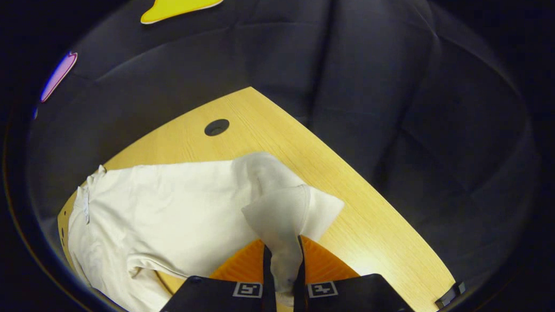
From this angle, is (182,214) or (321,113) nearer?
(182,214)

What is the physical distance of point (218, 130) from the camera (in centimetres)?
32.7

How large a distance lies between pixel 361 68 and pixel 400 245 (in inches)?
17.24

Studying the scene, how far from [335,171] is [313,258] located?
0.551 feet

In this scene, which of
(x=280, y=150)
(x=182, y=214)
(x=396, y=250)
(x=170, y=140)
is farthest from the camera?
(x=170, y=140)

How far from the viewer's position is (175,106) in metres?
0.367

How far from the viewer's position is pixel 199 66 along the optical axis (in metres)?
0.318

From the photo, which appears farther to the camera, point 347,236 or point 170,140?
point 170,140

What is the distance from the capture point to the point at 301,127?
0.305m

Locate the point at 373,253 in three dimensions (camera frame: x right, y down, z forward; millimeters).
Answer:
(116, 131, 150)

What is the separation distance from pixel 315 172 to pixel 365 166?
1.334 ft

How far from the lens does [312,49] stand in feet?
1.252

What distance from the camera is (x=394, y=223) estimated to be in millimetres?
170

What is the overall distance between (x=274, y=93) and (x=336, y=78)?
19.0 cm

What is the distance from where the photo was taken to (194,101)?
39.1 centimetres

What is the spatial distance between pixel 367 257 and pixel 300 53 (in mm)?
518

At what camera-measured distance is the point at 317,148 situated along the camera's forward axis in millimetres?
269

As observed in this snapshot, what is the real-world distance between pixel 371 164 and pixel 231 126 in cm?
48.0

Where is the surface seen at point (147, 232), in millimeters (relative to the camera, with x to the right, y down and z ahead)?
(-194, 125, 176)

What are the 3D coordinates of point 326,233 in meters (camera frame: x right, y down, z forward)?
(0.058, 0.104, 0.178)

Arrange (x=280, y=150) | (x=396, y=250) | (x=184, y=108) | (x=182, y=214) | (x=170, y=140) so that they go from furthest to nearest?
1. (x=184, y=108)
2. (x=170, y=140)
3. (x=280, y=150)
4. (x=182, y=214)
5. (x=396, y=250)

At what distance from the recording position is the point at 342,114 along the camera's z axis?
477 millimetres
